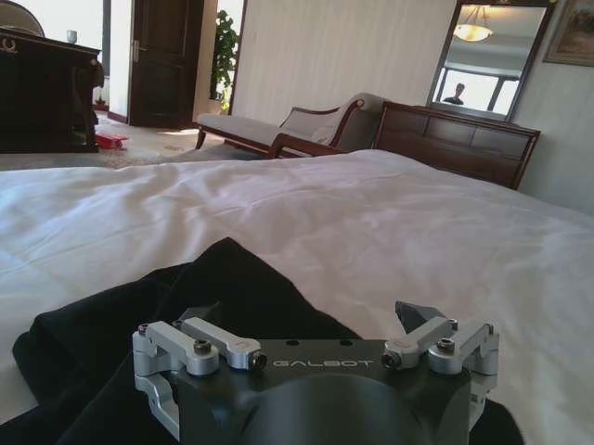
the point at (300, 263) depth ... 0.42 metres
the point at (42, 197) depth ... 0.44 metres
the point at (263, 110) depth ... 4.32 metres
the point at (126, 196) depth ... 0.49 metres
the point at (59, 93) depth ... 2.96 metres
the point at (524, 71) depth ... 2.80 metres
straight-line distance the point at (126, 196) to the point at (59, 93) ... 3.18 metres
